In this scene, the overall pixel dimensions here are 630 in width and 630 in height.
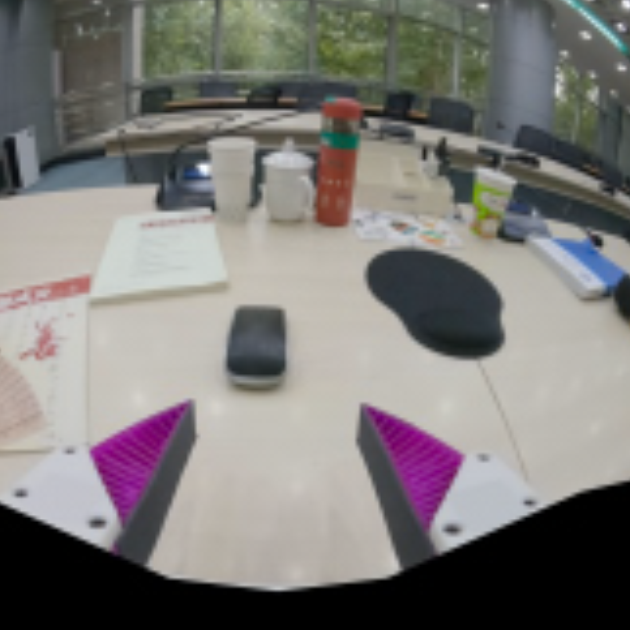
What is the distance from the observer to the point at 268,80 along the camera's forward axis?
4.107m

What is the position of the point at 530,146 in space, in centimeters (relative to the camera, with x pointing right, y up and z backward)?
(242.4, 172.2, -282.7)

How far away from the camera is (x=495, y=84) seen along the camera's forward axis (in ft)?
10.261

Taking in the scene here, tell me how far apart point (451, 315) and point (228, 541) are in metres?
0.347

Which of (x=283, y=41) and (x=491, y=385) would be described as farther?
(x=283, y=41)

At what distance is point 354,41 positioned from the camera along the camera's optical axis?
3.852 metres

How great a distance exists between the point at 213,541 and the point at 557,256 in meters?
0.732

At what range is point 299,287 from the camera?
438mm

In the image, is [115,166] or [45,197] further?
[115,166]

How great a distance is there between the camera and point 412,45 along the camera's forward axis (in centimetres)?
392.8

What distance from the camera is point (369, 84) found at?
4337 millimetres

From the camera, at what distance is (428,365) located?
0.348m

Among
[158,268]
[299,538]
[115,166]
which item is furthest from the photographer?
[115,166]

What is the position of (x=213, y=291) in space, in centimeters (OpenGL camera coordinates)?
(-12.6, 2.8, -41.2)

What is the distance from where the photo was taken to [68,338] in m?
0.307

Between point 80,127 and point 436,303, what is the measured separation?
5.724 meters

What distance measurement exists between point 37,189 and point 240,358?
4182 mm

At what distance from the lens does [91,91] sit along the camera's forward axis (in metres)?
3.443

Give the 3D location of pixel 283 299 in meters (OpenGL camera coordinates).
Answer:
(-0.038, 0.019, -0.415)

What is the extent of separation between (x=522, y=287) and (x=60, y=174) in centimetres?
476.5

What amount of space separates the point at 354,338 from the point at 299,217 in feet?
0.959

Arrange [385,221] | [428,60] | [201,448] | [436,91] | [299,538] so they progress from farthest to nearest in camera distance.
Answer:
[436,91] → [428,60] → [385,221] → [201,448] → [299,538]

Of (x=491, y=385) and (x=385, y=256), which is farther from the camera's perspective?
(x=385, y=256)
